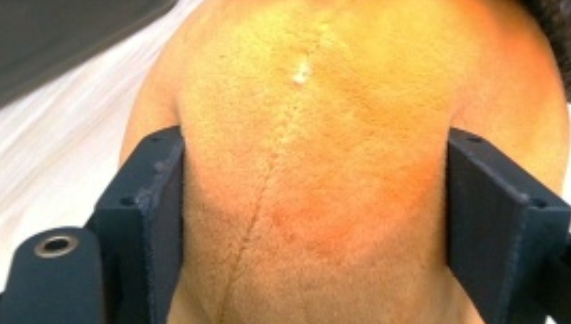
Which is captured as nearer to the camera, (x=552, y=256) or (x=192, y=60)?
(x=552, y=256)

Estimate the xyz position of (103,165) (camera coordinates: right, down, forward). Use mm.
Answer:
(-82, 1, 206)

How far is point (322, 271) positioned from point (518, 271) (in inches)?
1.16

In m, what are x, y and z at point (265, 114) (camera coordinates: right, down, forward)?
(-0.004, -0.009, 0.084)

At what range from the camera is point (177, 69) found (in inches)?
3.86

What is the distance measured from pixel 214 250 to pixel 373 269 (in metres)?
0.028

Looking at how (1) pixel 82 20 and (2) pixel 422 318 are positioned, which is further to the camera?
(1) pixel 82 20

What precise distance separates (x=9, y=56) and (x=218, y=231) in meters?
0.229

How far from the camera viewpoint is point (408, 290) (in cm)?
8.4

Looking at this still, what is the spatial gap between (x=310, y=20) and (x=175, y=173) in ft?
0.125

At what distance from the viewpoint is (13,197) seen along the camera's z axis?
19.9 centimetres

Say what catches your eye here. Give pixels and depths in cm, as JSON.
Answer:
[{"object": "orange plush toy", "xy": [329, 192], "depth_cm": 8.1}]

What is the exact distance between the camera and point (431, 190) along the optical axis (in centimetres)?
8.6

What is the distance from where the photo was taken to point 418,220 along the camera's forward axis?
8.4 cm

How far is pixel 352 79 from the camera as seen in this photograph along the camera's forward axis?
84mm

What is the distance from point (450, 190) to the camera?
0.087 meters

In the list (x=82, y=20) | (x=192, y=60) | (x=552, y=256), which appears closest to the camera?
(x=552, y=256)

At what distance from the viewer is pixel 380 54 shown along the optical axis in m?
0.086
